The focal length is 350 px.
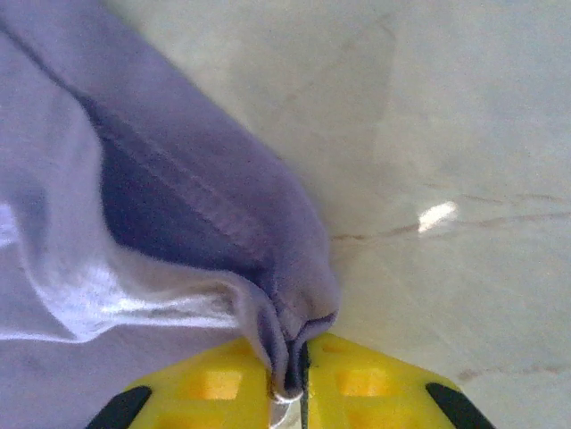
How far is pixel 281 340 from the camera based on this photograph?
82mm

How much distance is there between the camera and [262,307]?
0.265ft

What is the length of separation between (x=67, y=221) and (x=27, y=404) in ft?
0.235

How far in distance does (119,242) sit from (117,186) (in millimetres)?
13

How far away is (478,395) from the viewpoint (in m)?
0.095

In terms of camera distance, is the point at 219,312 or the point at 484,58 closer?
the point at 484,58

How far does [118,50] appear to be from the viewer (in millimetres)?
68

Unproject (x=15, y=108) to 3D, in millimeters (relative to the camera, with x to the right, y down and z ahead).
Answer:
(-55, -22, 71)

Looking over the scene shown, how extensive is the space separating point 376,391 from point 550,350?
50 millimetres

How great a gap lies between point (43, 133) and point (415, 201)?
0.262 feet

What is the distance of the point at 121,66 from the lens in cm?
6.9

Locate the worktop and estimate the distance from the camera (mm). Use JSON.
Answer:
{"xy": [464, 117], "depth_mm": 68}

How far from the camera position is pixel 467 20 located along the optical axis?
0.062 meters

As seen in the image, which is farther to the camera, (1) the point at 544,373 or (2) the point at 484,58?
(1) the point at 544,373

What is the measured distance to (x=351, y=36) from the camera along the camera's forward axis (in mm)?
64

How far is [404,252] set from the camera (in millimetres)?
80

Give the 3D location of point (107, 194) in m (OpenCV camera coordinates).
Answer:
(-0.039, -0.005, 0.077)
